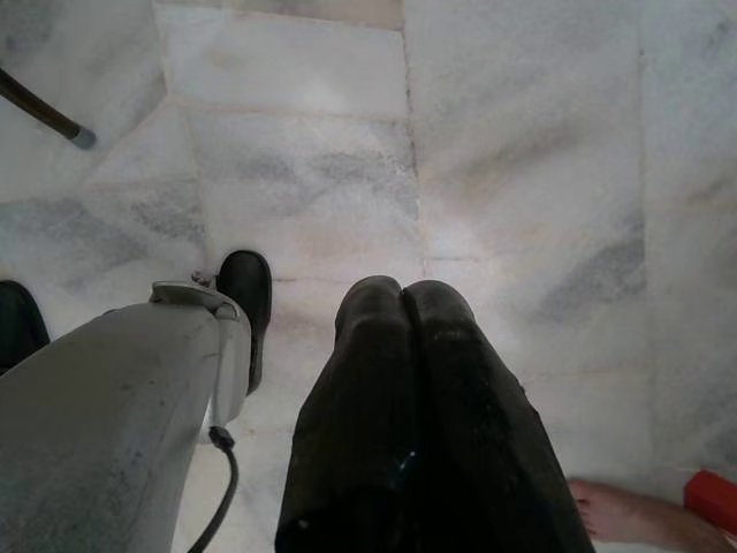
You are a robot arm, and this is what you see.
distance the surface at column 372, row 251 and the surface at column 712, row 202
(Unit: centimetres) Leave out the unit.
48.0
How far back from the lens is the surface at column 545, row 23, in centimetres? Leave out the unit.
60.5
The surface at column 372, row 251 is how far from the camera, in centimetres? Leave out the unit.
62.8
Say the depth of the surface at column 568, row 307. (Unit: centimetres) Leave out the unit.
64.9
I'd like the distance from the camera to the surface at column 363, row 42. (Unit: centimetres) Leave out the unit.
59.3
